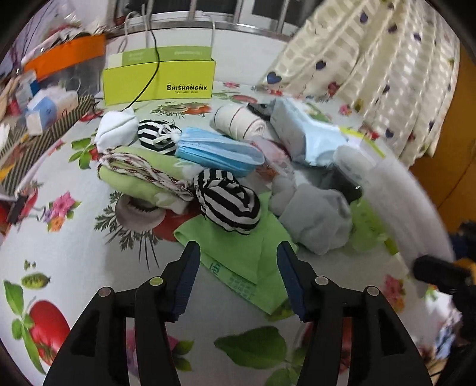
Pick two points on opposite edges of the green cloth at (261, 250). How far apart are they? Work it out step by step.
Actual size ≈ 6.7 cm
Endpoints: (214, 275), (290, 236)
Apparent size = √((290 - 214)² + (275 - 236)²) = 85 px
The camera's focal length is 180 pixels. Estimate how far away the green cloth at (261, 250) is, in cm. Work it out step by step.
Distance = focal length · actual size / apparent size = 180 · 6.7 / 85 = 14.2 cm
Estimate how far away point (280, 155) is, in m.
0.173
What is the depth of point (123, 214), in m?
0.150
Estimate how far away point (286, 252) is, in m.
0.101
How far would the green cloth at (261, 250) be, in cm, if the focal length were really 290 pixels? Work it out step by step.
Distance = focal length · actual size / apparent size = 290 · 6.7 / 85 = 22.9 cm
